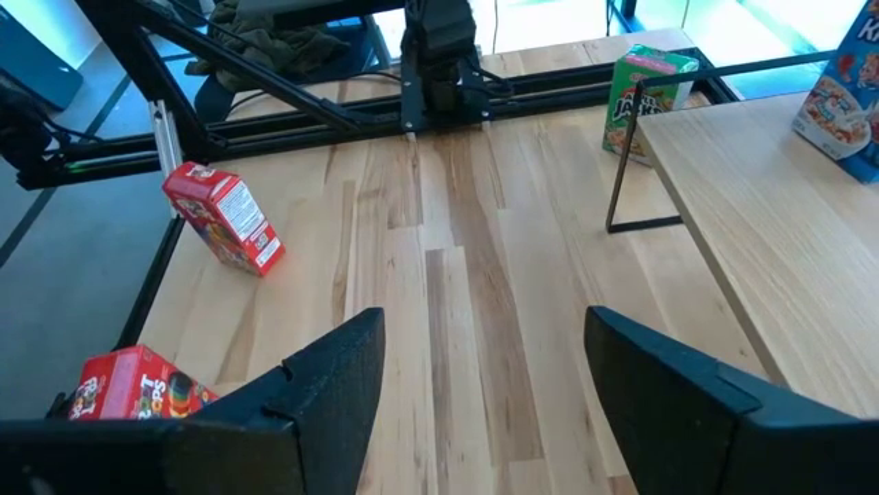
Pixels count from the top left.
If the end effector wanted to touch the red cardboard cereal box at (135, 387), how should it shift along each of its own axes?
left by 22.9 cm, then down by 14.4 cm, then forward by 15.8 cm

